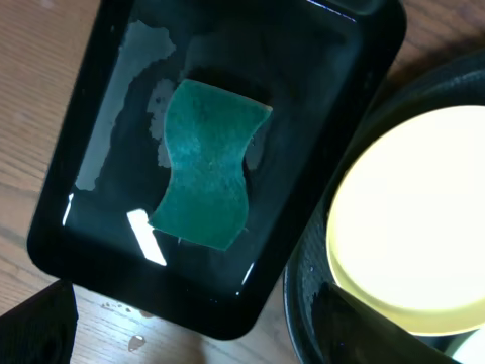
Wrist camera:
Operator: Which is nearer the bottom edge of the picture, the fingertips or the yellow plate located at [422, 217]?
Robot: the fingertips
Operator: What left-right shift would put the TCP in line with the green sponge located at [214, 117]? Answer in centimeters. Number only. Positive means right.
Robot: 1.4
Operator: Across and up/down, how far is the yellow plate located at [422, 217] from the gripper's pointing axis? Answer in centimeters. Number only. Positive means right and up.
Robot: 18.8, -7.2
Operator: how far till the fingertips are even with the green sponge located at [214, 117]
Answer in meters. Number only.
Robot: 0.155
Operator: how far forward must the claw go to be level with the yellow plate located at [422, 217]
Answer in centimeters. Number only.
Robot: 15.8
